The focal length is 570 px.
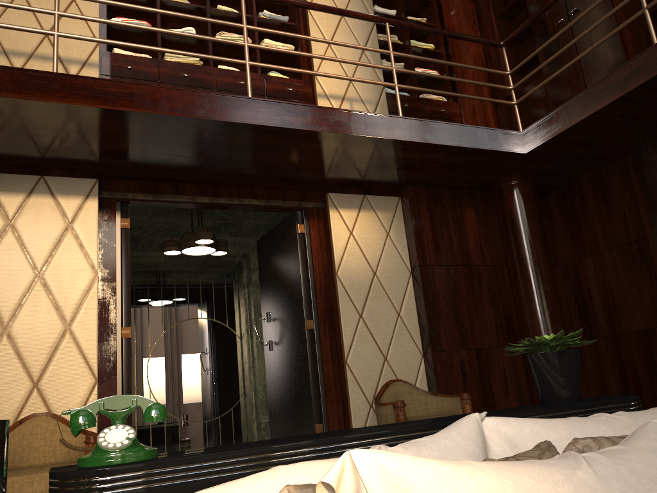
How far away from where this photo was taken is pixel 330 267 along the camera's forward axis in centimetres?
394

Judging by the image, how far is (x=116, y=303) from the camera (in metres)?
3.36

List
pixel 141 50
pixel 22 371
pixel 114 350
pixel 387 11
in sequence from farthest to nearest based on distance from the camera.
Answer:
pixel 387 11
pixel 141 50
pixel 114 350
pixel 22 371

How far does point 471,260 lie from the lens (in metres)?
4.23

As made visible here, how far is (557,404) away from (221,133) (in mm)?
2224

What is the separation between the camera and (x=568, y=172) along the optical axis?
429 centimetres

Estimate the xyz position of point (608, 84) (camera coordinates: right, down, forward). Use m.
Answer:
(1.60, -0.93, 3.26)

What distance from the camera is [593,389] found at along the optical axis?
4275mm

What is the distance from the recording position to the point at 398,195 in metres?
4.29

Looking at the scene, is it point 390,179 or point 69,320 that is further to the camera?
point 390,179

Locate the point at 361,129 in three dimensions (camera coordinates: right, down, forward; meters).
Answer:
(0.19, -0.69, 3.34)

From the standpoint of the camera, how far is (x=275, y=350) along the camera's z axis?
4.27 m

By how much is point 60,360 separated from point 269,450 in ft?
7.56

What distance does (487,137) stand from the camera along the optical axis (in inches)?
147

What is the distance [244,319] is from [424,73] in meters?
2.80

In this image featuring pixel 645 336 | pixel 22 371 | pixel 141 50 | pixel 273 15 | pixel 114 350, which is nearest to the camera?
pixel 22 371

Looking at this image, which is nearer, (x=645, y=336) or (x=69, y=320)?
(x=69, y=320)

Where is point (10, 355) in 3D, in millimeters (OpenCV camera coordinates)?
(-1647, 567, 2948)

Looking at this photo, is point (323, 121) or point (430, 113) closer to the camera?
point (323, 121)

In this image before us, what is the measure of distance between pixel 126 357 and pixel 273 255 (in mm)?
1409

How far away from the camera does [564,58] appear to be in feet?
14.2

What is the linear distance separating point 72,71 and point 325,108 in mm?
1600

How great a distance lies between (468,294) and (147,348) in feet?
9.32
